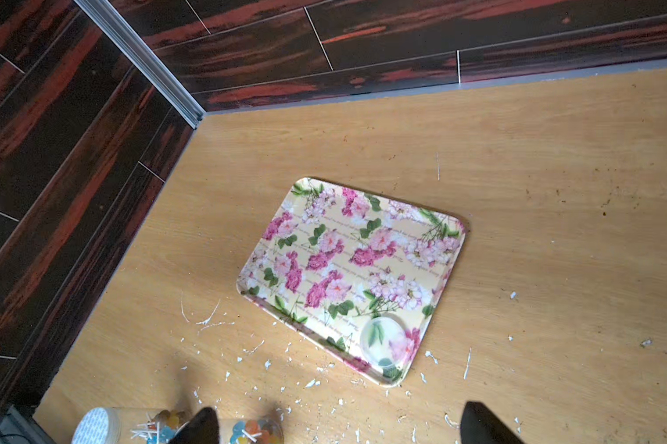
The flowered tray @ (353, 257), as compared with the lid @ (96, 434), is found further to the right in the image.
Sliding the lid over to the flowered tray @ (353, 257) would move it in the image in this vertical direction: up.
